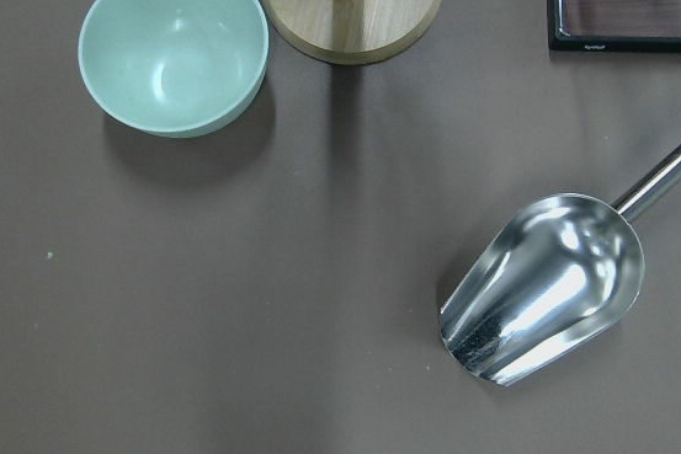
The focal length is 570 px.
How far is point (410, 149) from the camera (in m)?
0.448
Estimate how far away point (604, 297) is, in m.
0.395
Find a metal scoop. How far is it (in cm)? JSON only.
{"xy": [556, 278], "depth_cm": 40.1}
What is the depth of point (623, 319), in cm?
42.1
